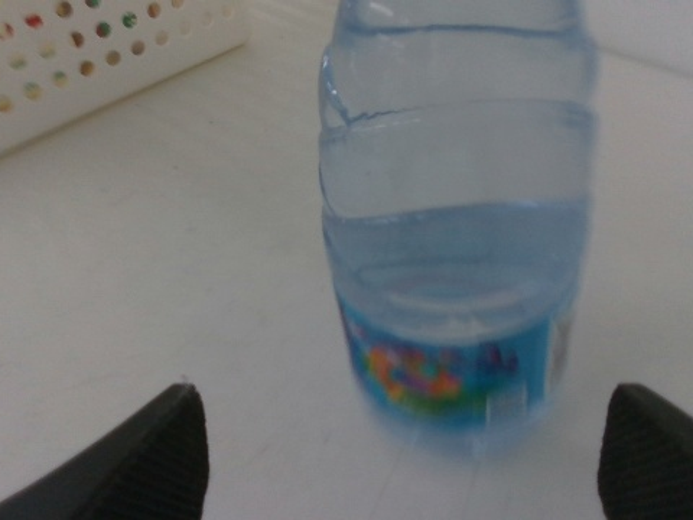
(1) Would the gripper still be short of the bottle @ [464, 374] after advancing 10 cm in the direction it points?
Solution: Nope.
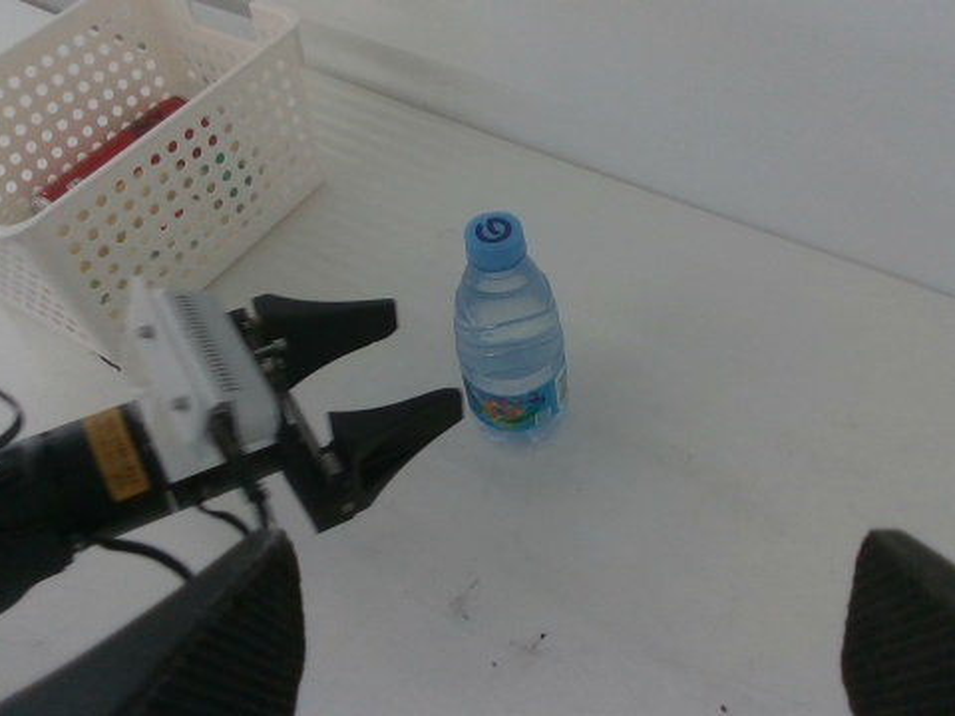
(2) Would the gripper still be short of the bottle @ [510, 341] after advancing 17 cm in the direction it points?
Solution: Yep.
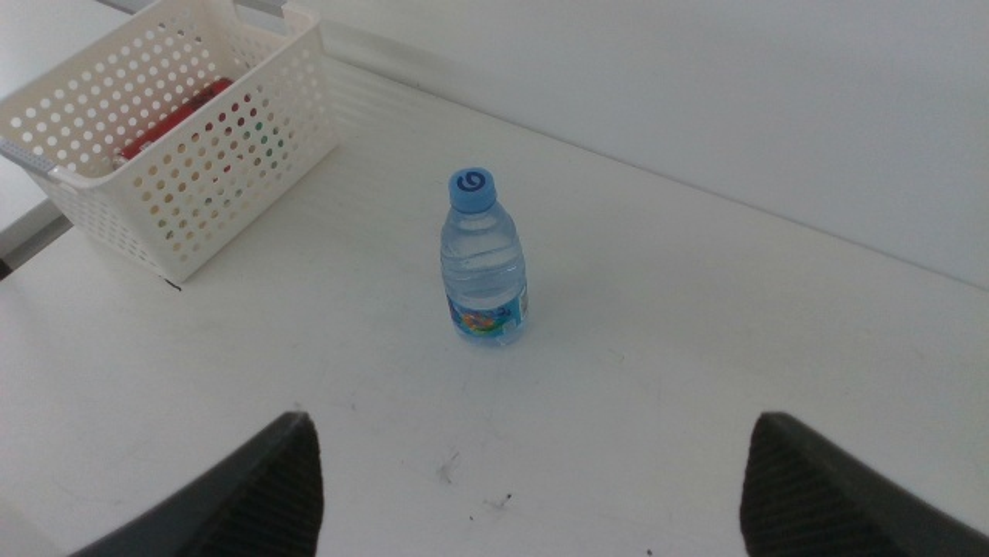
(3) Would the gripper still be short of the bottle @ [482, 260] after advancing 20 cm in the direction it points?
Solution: Yep.
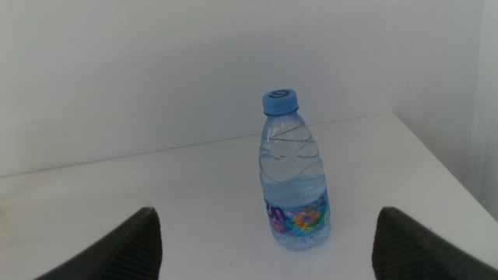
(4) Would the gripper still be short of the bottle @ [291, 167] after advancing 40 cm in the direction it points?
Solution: Nope.
